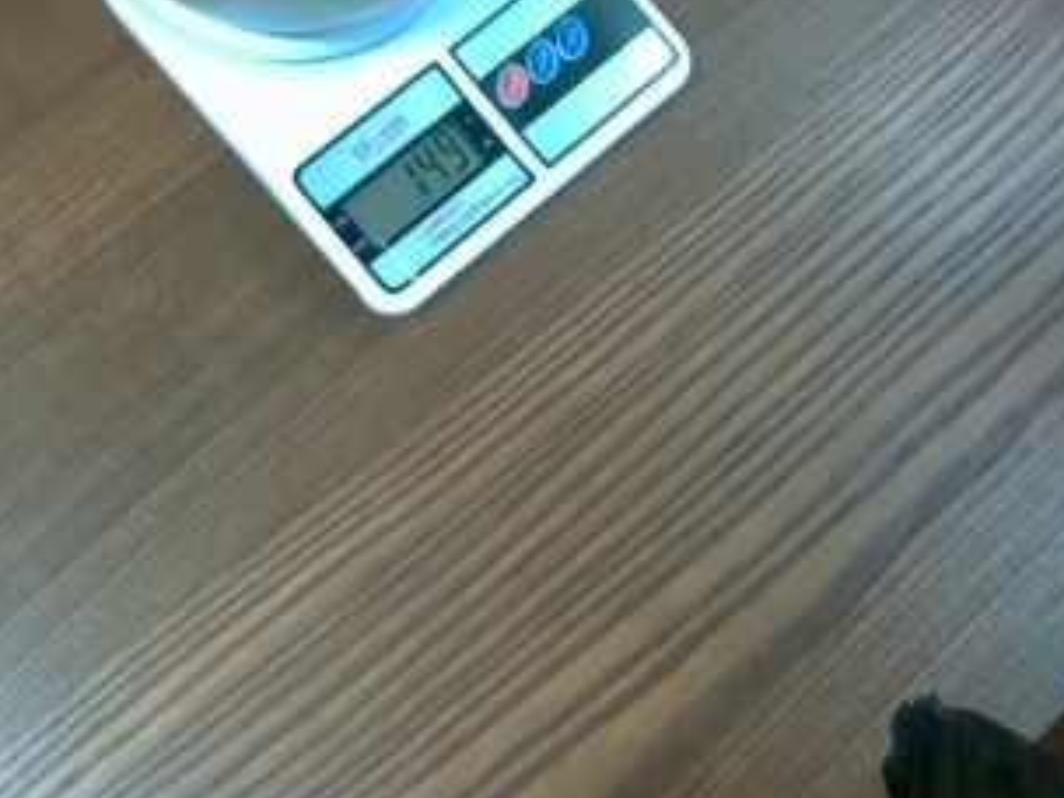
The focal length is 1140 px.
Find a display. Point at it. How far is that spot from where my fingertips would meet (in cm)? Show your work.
Where the fingertips would meet: pixel (375, 754), depth ≈ 9.5 cm
Display: pixel (439, 159), depth ≈ 39.5 cm
Ahead = object depth - fingertip depth = 39.5 - 9.5 = 30.0 cm
Right of the fingertips ≈ 1.9 cm
Down from the fingertips ≈ -10.1 cm
Straight-line distance = √(ahead² + right² + down²) = √(30.0² + 1.9² + (-10.1)²) = 31.7 cm
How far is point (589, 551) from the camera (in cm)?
39.1
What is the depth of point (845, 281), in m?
0.41
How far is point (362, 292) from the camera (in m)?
0.39
